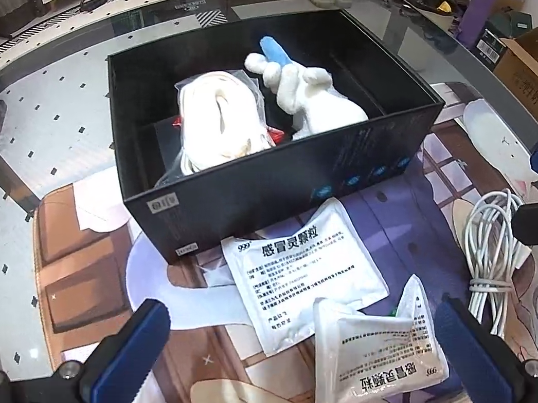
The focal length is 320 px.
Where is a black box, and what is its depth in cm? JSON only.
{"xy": [284, 187], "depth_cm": 16.5}
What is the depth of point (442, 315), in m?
0.10
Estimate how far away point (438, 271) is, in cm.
19.6
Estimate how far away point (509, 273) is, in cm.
17.2
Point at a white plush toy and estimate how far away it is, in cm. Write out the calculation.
Location: (315, 99)
Opposite edges: (278, 106), (329, 73)
Size in pixels = √((329 − 278)² + (106 − 73)²) = 61 px
Physical size ≈ 4.0 cm
Depth = focal length × physical size ÷ size in pixels = 320 × 4.0 ÷ 61 = 21.0 cm
